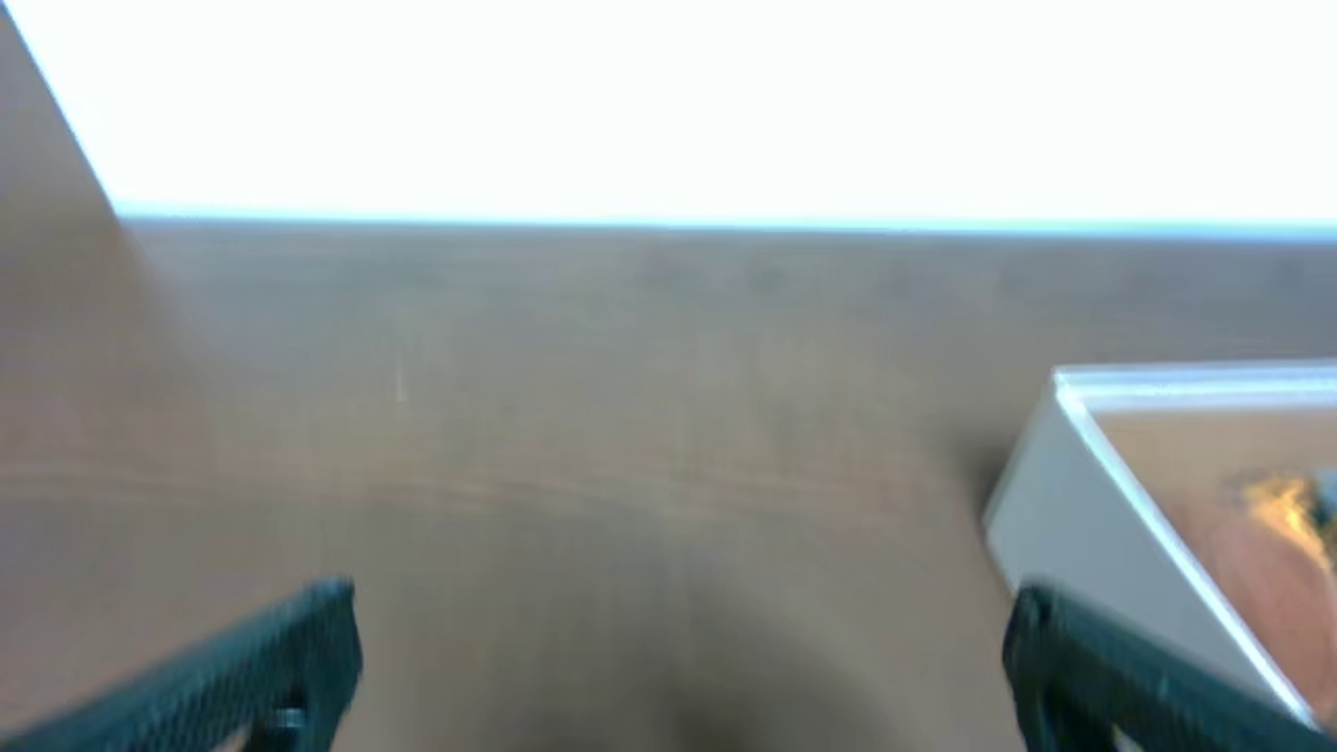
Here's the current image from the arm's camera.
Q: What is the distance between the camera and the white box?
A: About 10.7 inches.
